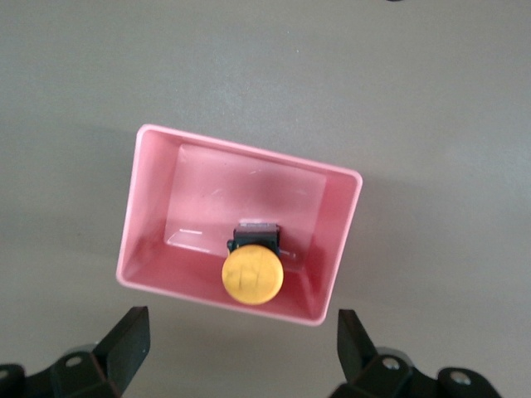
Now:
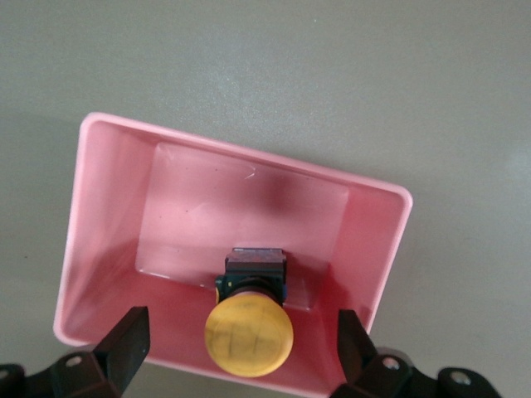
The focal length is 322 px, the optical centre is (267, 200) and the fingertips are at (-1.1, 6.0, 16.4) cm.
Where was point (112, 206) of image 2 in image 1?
[152, 192]
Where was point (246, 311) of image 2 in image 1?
[250, 255]
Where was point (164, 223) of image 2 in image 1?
[186, 205]
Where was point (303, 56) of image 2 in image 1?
[289, 77]
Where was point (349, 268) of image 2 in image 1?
[325, 233]
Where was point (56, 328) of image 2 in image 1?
[118, 275]
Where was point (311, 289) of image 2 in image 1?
[299, 253]
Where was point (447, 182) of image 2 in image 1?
[401, 170]
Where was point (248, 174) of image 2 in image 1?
[250, 167]
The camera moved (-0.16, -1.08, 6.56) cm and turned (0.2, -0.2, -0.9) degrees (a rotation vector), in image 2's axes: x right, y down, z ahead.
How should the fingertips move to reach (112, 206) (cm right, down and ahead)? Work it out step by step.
Match in image 1: (152, 192)
Lens distortion: small
Without the rotation = (152, 192) rotated by (-0.2, 0.2, 0.9) degrees = (153, 191)
Shift in x = 153 - 112 = 41 px
Pixels from centre = 153 - 267 = -114 px
Depth = (focal length · move right - pixels from centre · move ahead) / shift = (322 · (-0.16) - (-114) · 6.56) / 41 = (-51.52 - (-747.84)) / 41 = 696.32 / 41 = 17.0 cm
Right of the camera = (x - centre x) · depth / focal length = (112 - 267) · 17.0 / 322 = -8.2 cm
Down from the camera = (y - centre y) · depth / focal length = (206 - 200) · 17.0 / 322 = 0.3 cm
Offset = (right, down, depth) - fingertips = (-8.2, 0.3, 17.0) - (-1.1, 6.0, 16.4) = (-7.1, -5.7, 0.6) cm
Would the fingertips close on that exact spot? no
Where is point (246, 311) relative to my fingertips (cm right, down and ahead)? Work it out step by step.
Match in image 1: (250, 255)
Lens distortion: small
Without the rotation = (250, 255) rotated by (-0.2, 0.2, 0.9) degrees = (250, 256)
Shift in y = 256 - 311 = -55 px
Pixels from centre = 256 - 200 = 56 px
Depth = (focal length · move down - pixels from centre · move ahead) / shift = (322 · (-1.08) - 56 · 6.56) / (-55) = (-347.76 - 367.36) / (-55) = -715.12 / (-55) = 13.0 cm
Right of the camera = (x - centre x) · depth / focal length = (246 - 267) · 13.0 / 322 = -0.8 cm
Down from the camera = (y - centre y) · depth / focal length = (311 - 200) · 13.0 / 322 = 4.5 cm
Offset = (right, down, depth) - fingertips = (-0.8, 4.5, 13.0) - (-1.1, 6.0, 16.4) = (0.3, -1.5, -3.4) cm
Would the fingertips close on that exact spot? no
